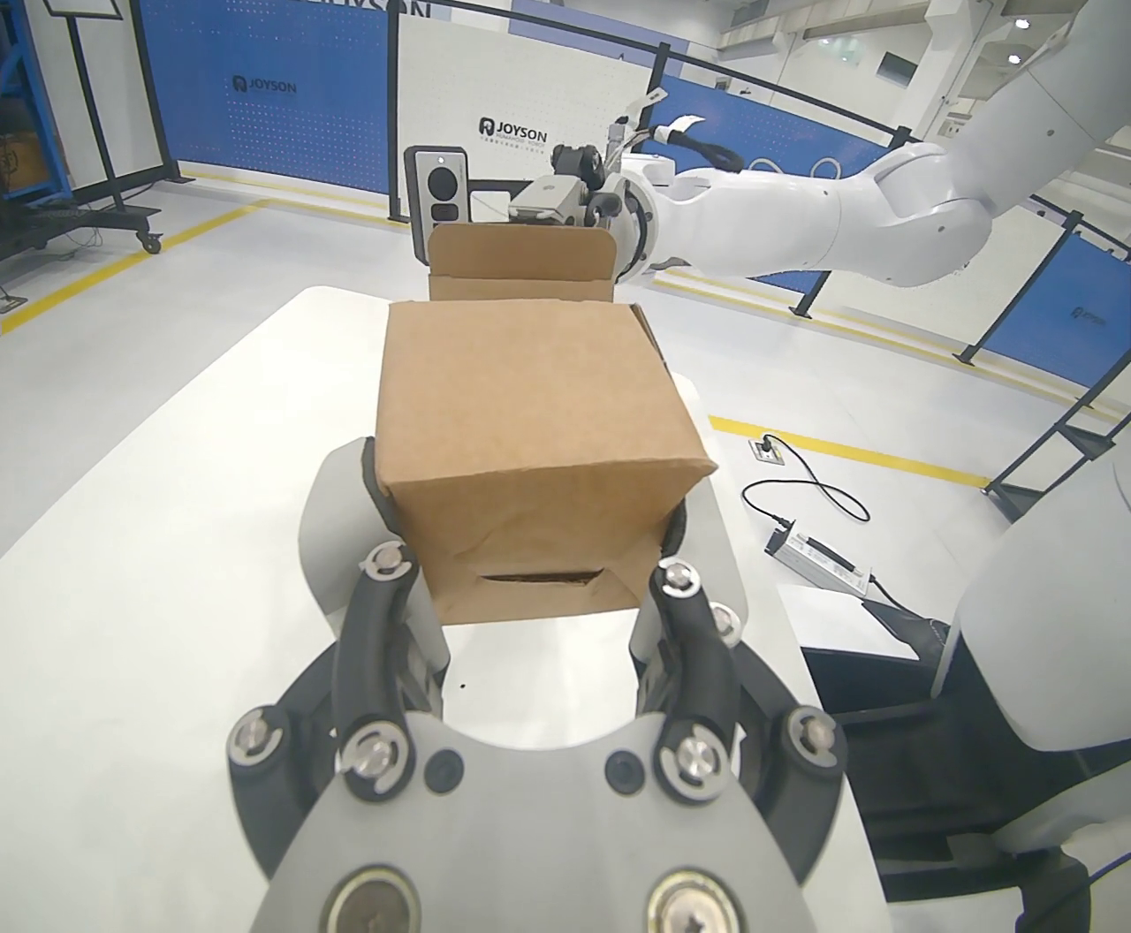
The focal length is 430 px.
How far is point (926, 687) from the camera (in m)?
0.61
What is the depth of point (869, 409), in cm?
209.8
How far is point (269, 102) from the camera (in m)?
2.33
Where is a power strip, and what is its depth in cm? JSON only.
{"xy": [810, 558], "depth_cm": 117.8}
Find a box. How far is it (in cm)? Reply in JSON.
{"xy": [540, 448], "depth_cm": 10.1}
